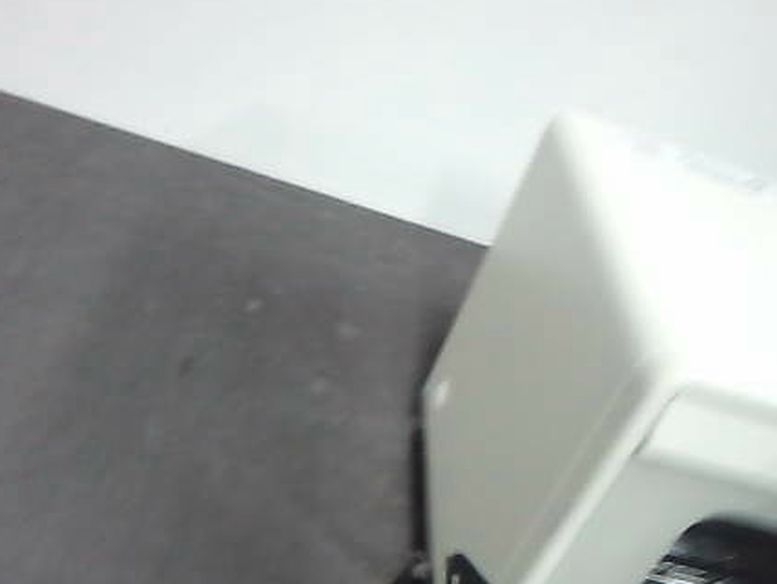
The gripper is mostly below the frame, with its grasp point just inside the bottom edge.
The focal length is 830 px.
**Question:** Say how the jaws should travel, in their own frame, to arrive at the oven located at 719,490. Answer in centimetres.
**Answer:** right: 8.5 centimetres; down: 5.0 centimetres; forward: 12.3 centimetres

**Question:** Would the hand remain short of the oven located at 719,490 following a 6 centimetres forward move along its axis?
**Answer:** yes

